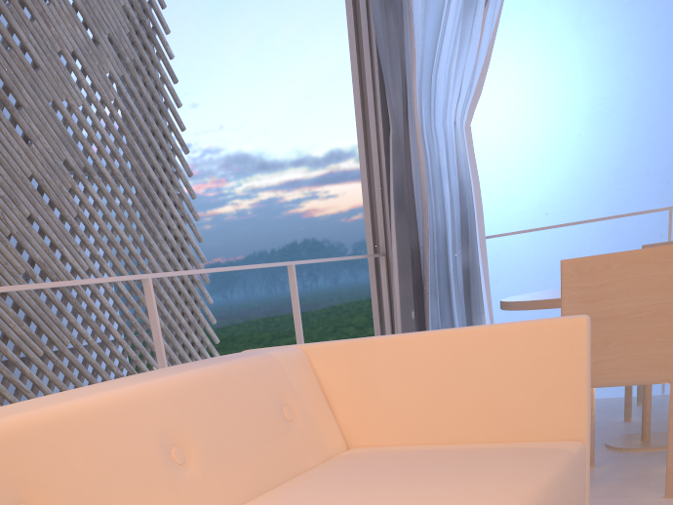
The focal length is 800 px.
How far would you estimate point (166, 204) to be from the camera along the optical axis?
15.9ft

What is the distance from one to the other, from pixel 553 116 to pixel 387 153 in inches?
249

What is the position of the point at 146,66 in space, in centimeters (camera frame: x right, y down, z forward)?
(-98, -87, 489)

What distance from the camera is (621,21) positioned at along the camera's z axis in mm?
8457

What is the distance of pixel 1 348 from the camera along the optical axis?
336 cm

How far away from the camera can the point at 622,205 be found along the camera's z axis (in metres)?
8.40

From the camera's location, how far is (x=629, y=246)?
835 centimetres

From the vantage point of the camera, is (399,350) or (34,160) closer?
(399,350)

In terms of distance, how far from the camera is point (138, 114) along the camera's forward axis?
15.4 ft

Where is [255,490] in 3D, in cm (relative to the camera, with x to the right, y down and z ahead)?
(-9, 26, 93)

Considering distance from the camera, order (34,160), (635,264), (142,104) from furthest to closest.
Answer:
1. (142,104)
2. (34,160)
3. (635,264)

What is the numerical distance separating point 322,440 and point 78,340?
3070mm

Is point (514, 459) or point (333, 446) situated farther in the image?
point (333, 446)

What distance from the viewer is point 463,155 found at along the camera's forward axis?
2566 mm

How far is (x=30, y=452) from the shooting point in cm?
69

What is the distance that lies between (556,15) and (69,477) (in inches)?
335

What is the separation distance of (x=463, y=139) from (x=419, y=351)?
153cm

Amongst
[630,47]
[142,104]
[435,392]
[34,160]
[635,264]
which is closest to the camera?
[435,392]

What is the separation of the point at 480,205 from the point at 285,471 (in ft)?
5.50

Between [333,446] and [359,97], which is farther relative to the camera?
[359,97]

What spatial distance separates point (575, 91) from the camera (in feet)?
28.3

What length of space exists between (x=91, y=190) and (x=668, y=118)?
18.9 feet

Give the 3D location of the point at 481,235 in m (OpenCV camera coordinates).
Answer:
(0.41, -0.04, 2.56)
